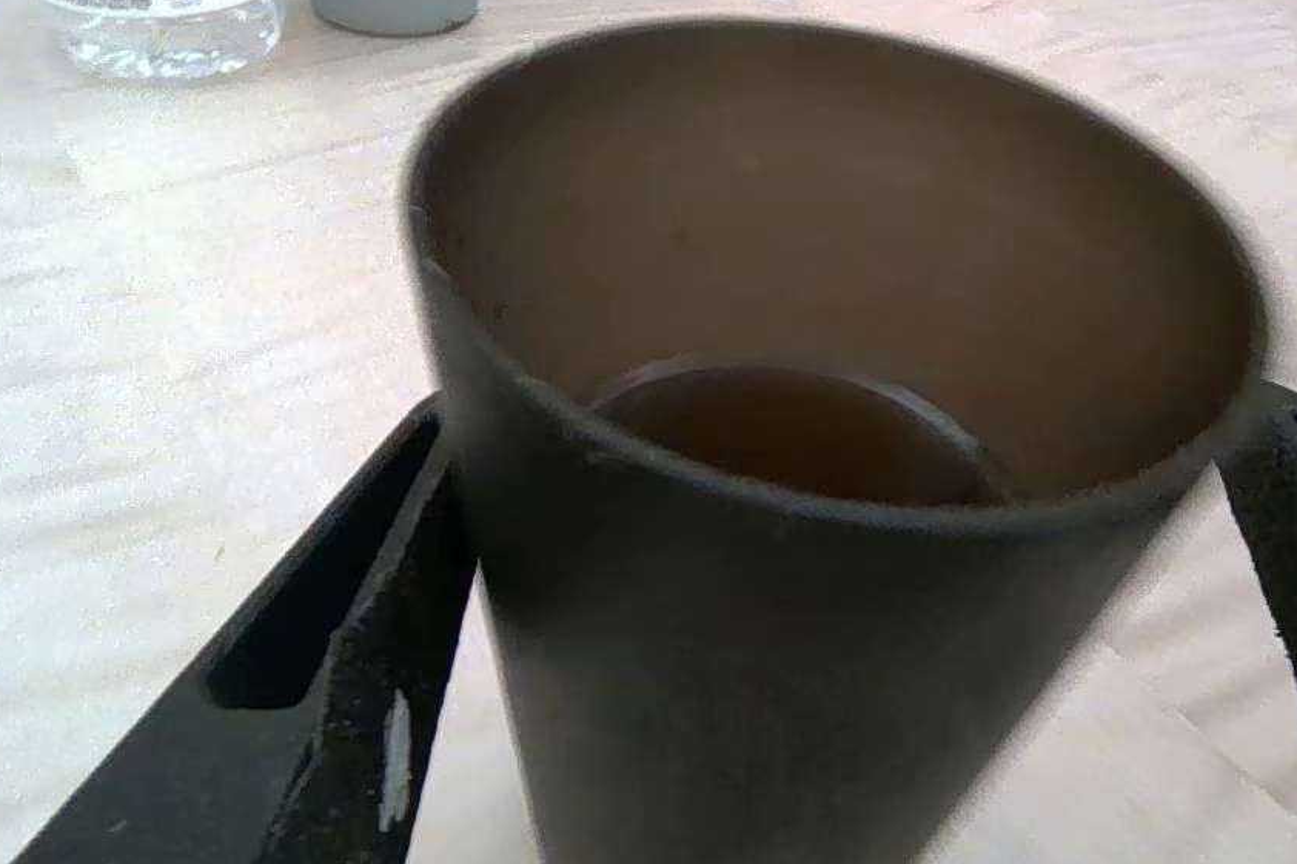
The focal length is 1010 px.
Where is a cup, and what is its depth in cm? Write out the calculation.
Position in the image: (790, 222)
Edges: (796, 24), (928, 840)
Apparent size = √((928 − 796)² + (840 − 24)²) = 827 px
True size ≈ 9.5 cm
Depth = focal length × true size ÷ apparent size = 1010 × 9.5 ÷ 827 = 11.6 cm
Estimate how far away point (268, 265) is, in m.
0.27
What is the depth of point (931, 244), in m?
0.13
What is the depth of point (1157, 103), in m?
0.43
